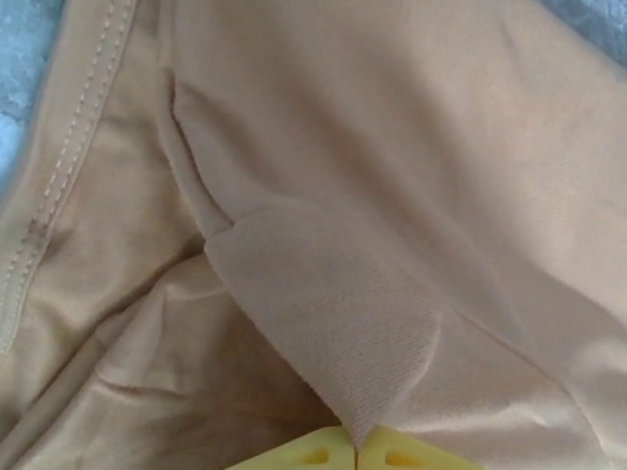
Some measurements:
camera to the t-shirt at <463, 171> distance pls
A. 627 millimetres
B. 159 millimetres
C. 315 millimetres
B.
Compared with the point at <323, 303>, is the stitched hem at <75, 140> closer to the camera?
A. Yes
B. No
B.
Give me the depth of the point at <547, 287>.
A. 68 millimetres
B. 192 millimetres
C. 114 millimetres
B.
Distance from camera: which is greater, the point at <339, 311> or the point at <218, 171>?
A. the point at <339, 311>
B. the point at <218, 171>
B.
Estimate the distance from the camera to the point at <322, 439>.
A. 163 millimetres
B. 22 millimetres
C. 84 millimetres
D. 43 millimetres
C.
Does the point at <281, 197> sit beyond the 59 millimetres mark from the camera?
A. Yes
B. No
A.
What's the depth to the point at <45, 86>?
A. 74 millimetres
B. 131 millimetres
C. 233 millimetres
B.
